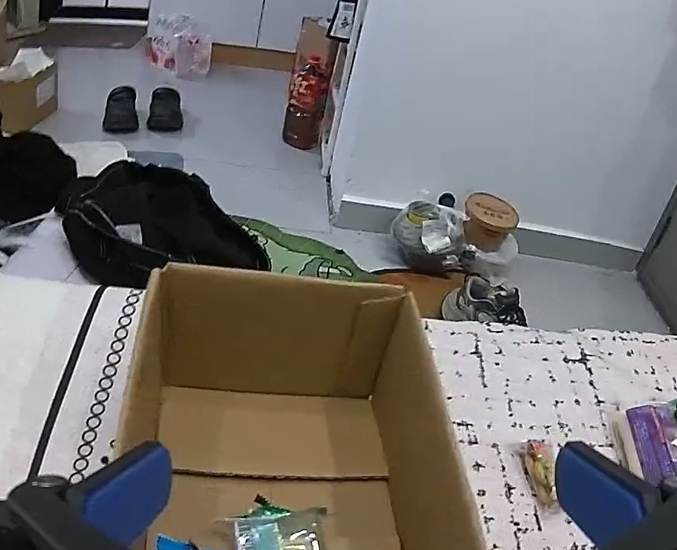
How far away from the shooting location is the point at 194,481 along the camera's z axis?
325 millimetres

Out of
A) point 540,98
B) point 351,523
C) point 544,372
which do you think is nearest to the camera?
point 351,523

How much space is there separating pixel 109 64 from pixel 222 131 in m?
0.814

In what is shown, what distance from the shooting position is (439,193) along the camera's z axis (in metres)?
1.492

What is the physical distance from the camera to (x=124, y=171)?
107.3cm

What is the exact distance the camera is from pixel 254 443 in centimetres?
35.7

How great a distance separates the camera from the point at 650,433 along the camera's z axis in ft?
1.260

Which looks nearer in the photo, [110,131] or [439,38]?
[439,38]

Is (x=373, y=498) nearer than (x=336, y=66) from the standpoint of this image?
Yes

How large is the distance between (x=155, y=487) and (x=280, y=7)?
2449 mm

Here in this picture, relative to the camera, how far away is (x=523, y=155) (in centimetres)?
142.7

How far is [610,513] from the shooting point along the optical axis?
0.331ft

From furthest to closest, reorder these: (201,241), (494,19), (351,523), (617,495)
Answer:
(494,19) > (201,241) > (351,523) > (617,495)

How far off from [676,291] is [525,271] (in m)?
0.445

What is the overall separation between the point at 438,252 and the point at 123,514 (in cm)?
123.7

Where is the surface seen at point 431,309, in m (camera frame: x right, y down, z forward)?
(0.201, 0.074, 1.263)

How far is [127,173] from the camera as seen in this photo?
1.068 m

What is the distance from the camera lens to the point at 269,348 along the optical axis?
37.2 centimetres

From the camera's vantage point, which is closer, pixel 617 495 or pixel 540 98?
pixel 617 495

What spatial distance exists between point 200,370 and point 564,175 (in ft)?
4.323

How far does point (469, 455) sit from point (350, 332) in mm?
123

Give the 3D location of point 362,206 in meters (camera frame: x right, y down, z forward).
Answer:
(0.061, -0.173, 1.472)

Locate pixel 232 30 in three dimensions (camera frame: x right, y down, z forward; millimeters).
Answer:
(-457, -1042, 2318)
